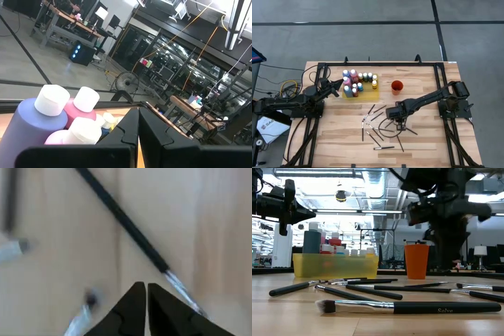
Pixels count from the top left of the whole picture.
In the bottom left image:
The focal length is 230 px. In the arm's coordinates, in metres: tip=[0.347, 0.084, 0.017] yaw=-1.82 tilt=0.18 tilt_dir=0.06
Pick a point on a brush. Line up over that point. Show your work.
Brush: at (110, 205)
Spot straight below the gripper: (146, 276)
Offset right in the image ~ -0.020 m
Offset up in the image ~ 0.040 m
Image right, in the arm's axes = (cos(yaw), sin(yaw)) = (cos(-1.82), sin(-1.82)) = (-0.247, -0.969)
Image up, in the arm's axes = (-sin(yaw), cos(yaw)) = (0.969, -0.247)
Move = offset right * image right + offset up * image up = -0.020 * (-0.247, -0.969) + 0.040 * (0.969, -0.247) = (0.044, 0.010) m
Target = tip + move = (0.347, 0.084) + (0.044, 0.010) = (0.391, 0.094) m
Length of the move = sqrt(0.044**2 + 0.010**2) = 0.045 m
Lined up before the move (within 0.02 m)? 0.045 >= 0.02, so no
